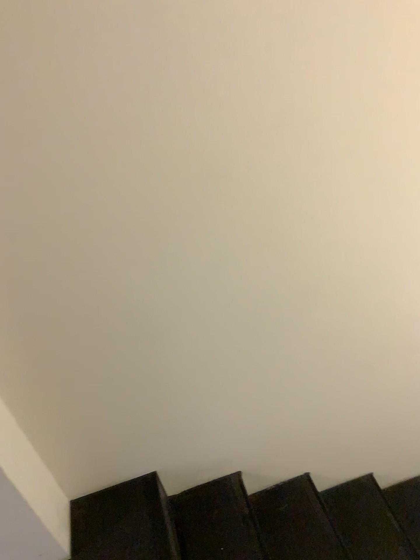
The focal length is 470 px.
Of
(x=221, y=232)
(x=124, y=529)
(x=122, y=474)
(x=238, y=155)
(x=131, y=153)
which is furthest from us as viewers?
(x=122, y=474)

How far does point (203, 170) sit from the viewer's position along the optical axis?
1039mm

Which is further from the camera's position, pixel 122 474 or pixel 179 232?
pixel 122 474

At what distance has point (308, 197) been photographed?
115 cm

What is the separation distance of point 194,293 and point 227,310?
0.39ft

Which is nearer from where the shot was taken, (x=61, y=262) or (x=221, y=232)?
(x=61, y=262)

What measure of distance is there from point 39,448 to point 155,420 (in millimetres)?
344

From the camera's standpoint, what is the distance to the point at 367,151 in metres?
1.13

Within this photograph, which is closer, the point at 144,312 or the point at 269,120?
the point at 269,120

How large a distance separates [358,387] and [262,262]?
27.5 inches

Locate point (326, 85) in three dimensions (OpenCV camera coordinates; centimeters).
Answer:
(25, -42, 101)

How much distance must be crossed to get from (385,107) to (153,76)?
0.54 meters

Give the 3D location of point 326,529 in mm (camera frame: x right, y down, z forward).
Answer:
(404, 880, 1637)

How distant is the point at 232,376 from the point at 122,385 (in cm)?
33

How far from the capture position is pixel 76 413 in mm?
1327

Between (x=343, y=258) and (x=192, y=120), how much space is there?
0.58 metres

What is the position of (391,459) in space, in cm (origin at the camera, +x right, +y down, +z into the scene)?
(76, 76, 197)

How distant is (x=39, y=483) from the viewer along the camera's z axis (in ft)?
4.28

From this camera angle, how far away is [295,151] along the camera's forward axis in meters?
1.07

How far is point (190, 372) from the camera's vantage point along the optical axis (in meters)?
1.36

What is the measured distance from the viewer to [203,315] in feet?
4.14

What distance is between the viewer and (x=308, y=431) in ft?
5.54

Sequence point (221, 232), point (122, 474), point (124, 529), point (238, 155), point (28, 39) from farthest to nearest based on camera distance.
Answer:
point (122, 474)
point (124, 529)
point (221, 232)
point (238, 155)
point (28, 39)
